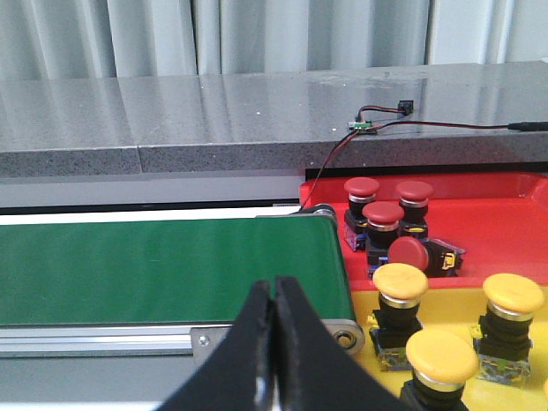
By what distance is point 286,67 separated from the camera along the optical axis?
1.158m

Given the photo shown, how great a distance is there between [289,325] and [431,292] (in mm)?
322

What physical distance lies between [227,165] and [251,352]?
1.669ft

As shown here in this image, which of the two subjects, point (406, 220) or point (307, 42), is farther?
point (307, 42)

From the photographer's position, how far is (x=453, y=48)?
1124mm

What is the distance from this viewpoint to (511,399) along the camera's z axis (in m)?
0.310

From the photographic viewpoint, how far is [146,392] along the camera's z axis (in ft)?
1.061

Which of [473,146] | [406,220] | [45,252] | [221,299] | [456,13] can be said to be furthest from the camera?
[456,13]

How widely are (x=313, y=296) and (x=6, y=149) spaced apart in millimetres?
496

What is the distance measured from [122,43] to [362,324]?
39.79 inches

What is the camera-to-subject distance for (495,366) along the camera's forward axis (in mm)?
316

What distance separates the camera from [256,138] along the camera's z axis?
0.584 m

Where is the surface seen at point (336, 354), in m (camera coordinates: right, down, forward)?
(0.011, 0.027, 0.079)

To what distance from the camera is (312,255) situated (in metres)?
0.363

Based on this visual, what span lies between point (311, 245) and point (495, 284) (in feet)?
0.465

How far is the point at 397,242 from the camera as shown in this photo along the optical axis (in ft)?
1.323

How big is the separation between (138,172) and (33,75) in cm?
75.8

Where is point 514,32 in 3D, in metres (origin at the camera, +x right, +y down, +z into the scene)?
(0.597, -0.432, 1.086)

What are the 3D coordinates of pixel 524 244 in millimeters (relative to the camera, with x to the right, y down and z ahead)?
(279, 43, 492)

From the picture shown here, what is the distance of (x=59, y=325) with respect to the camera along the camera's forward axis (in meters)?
0.299

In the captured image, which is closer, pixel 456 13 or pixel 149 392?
pixel 149 392

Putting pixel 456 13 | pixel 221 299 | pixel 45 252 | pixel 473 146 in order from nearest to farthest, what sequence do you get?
1. pixel 221 299
2. pixel 45 252
3. pixel 473 146
4. pixel 456 13
